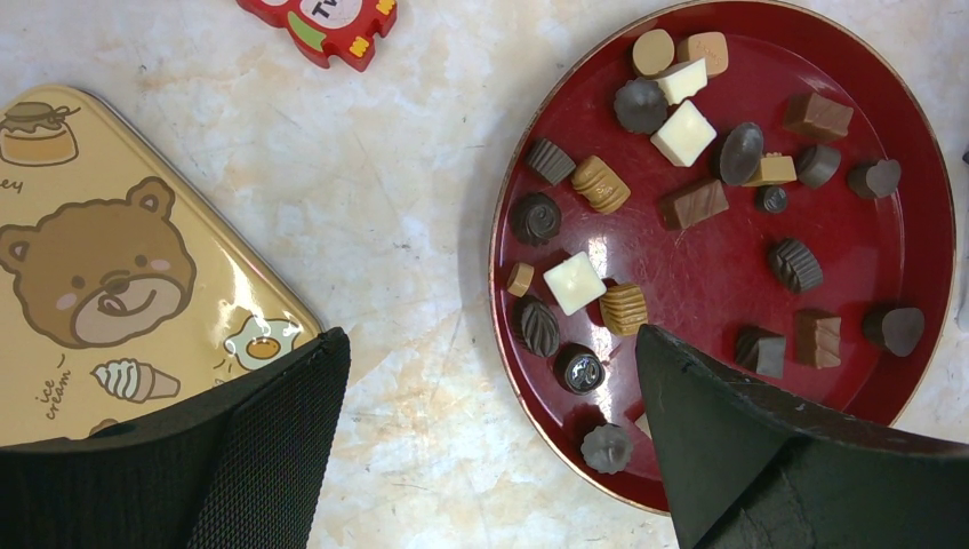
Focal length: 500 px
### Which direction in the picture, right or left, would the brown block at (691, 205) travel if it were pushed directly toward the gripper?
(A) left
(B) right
A

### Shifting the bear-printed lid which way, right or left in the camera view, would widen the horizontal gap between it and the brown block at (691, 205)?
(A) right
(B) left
B

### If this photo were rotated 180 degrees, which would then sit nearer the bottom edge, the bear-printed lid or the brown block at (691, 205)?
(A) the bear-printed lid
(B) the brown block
B

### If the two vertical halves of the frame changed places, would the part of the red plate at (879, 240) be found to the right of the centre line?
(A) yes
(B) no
B

